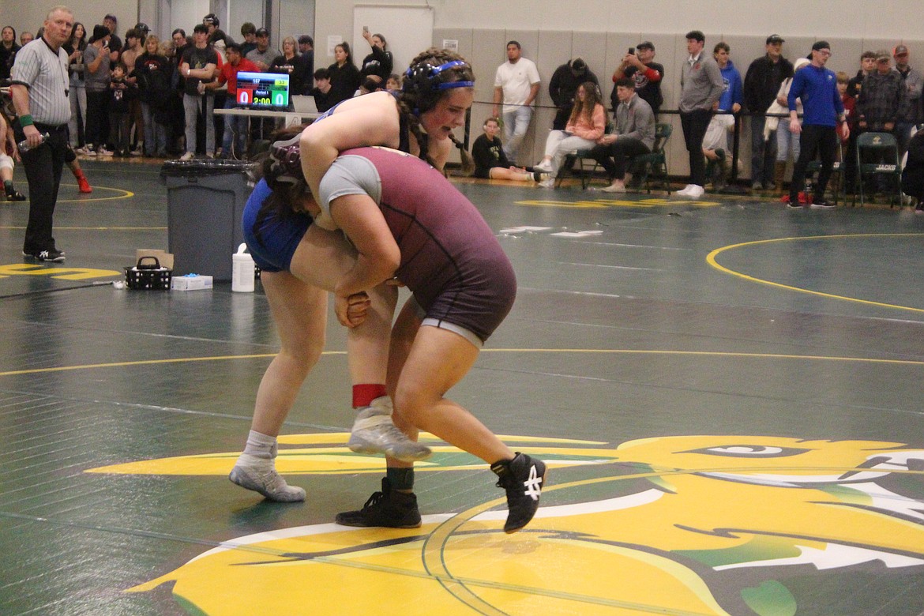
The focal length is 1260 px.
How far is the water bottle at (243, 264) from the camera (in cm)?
892.2
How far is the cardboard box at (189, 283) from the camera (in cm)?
893.0
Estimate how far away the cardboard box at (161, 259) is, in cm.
898.4
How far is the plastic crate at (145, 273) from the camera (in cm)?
885.2
